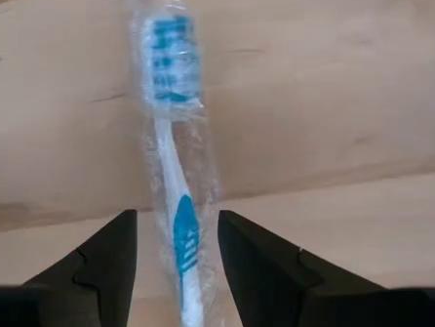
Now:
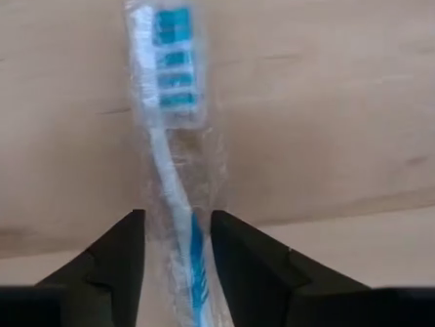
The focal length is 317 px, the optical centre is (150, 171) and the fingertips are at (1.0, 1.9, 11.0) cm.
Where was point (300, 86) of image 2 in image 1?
[263, 75]
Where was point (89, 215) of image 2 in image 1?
[89, 190]
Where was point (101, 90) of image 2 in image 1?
[97, 81]
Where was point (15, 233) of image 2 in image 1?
[22, 207]
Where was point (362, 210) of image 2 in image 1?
[320, 184]
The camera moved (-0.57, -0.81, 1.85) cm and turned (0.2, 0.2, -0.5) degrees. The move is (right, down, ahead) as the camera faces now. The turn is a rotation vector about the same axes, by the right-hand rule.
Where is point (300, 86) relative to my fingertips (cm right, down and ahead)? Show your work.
In image 1: (263, 75)
Lens distortion: small
Corrected for the turn = (263, 75) rotated by (-0.2, -0.2, 0.5) degrees = (262, 77)
Disparity in x = 262 - 300 = -38 px
Pixels from centre = 262 - 150 = 112 px
Depth = (focal length * move right - pixels from centre * move ahead) / disparity = (317 * (-0.57) - 112 * 1.85) / (-38) = (-180.69 - 207.2) / (-38) = -387.89 / (-38) = 10.2 cm
Right of the camera = (x - centre x) * depth / focal length = (300 - 150) * 10.2 / 317 = 4.8 cm
Down from the camera = (y - centre y) * depth / focal length = (86 - 171) * 10.2 / 317 = -2.7 cm
Offset = (right, down, depth) - fingertips = (4.8, -2.7, 10.2) - (1.0, 1.9, 11.0) = (3.8, -4.6, -0.8) cm
Between the fingers? no
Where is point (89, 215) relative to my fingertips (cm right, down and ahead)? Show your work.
In image 1: (89, 190)
Lens distortion: small
Corrected for the turn = (89, 190) rotated by (-0.2, -0.2, 0.5) degrees = (88, 191)
Disparity in y = 191 - 215 = -24 px
Pixels from centre = 191 - 171 = 20 px
Depth = (focal length * move down - pixels from centre * move ahead) / disparity = (317 * (-0.81) - 20 * 1.85) / (-24) = (-256.77 - 37) / (-24) = -293.77 / (-24) = 12.2 cm
Right of the camera = (x - centre x) * depth / focal length = (89 - 150) * 12.2 / 317 = -2.3 cm
Down from the camera = (y - centre y) * depth / focal length = (215 - 171) * 12.2 / 317 = 1.7 cm
Offset = (right, down, depth) - fingertips = (-2.3, 1.7, 12.2) - (1.0, 1.9, 11.0) = (-3.3, -0.2, 1.2) cm
Between the fingers? maybe
